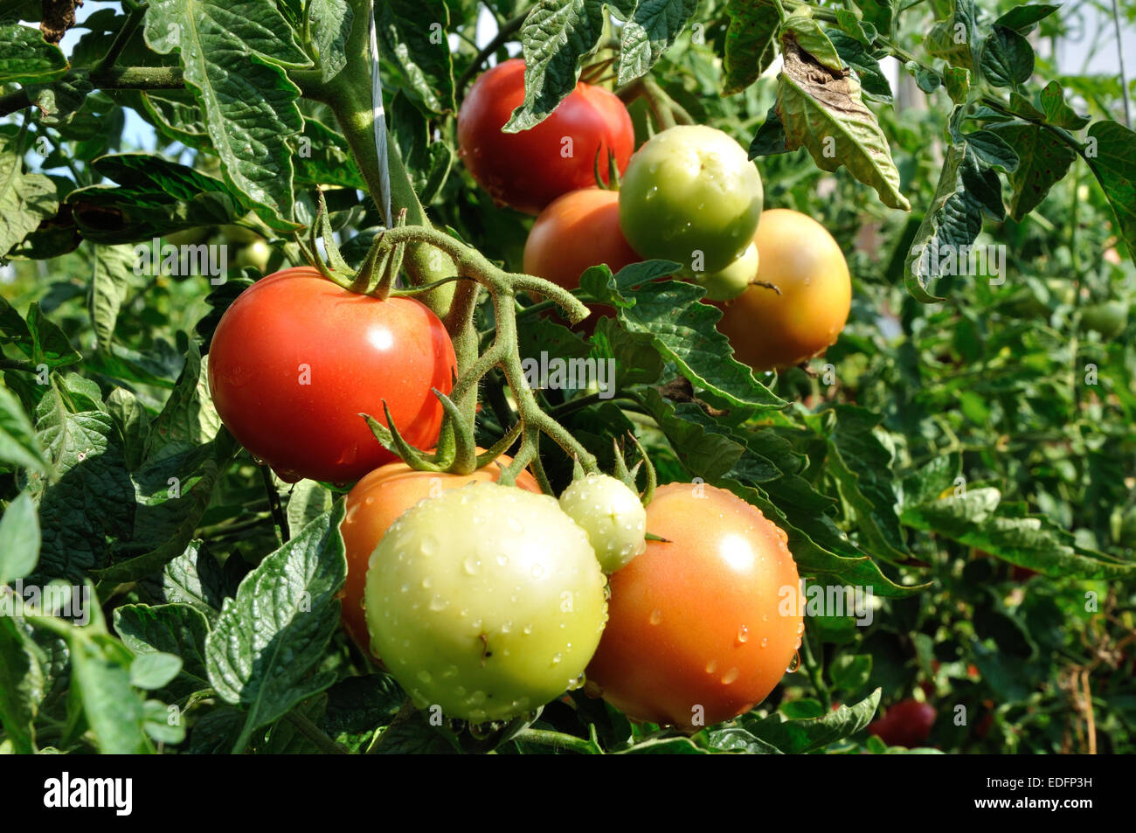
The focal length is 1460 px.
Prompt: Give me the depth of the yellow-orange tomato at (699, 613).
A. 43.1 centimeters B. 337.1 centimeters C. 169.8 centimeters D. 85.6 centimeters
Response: A.

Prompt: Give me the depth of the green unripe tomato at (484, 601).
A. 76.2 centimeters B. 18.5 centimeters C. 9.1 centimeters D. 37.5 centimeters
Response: D.

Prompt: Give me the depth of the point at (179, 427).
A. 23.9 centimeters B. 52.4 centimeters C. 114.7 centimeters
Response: B.

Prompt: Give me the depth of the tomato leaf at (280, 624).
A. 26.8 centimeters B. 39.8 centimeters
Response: B.

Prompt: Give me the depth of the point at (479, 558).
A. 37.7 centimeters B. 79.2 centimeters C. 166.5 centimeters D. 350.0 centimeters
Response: A.

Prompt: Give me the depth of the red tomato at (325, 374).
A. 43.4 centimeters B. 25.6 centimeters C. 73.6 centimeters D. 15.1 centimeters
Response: A.

